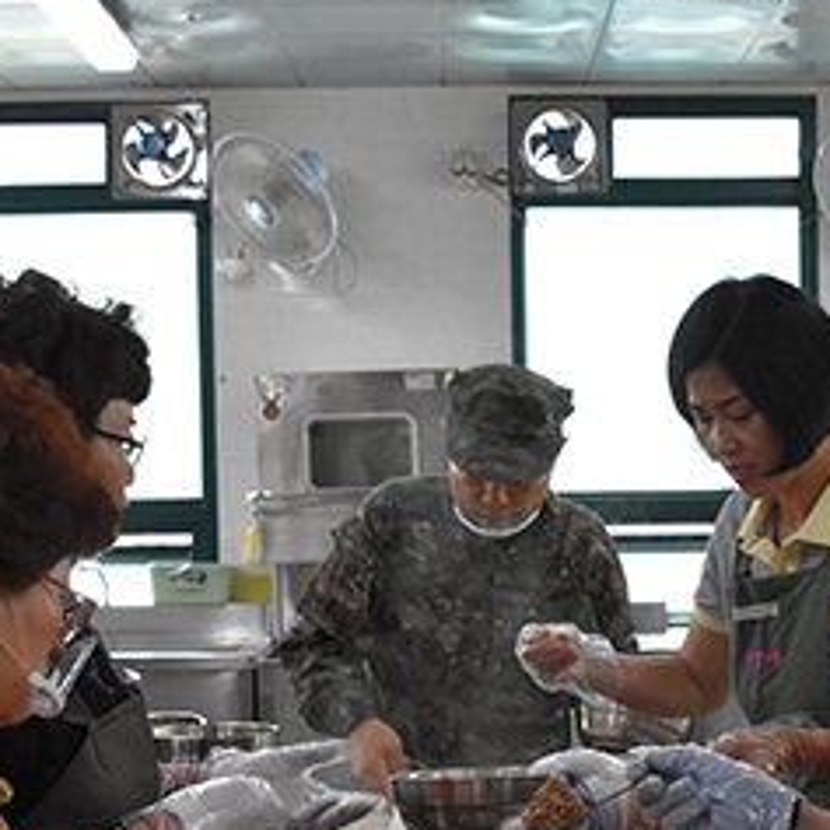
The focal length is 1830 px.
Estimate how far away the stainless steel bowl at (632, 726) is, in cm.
496.5
